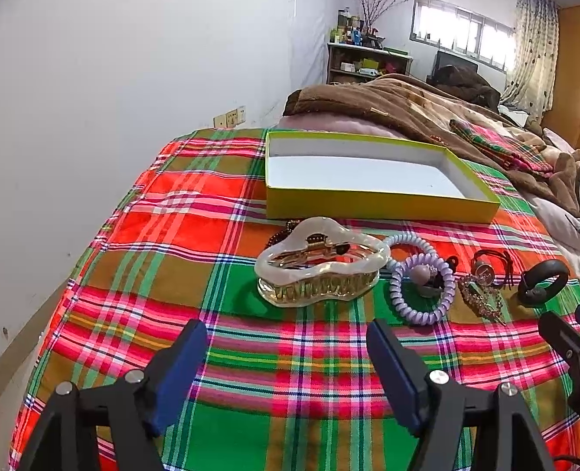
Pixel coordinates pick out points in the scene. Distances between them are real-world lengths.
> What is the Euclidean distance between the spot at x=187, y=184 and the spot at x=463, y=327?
30.6 cm
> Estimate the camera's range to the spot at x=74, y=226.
67.4 cm
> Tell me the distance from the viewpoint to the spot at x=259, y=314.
17.3 cm
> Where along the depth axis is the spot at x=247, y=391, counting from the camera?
13.1 cm
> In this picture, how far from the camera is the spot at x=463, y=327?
16.3 cm
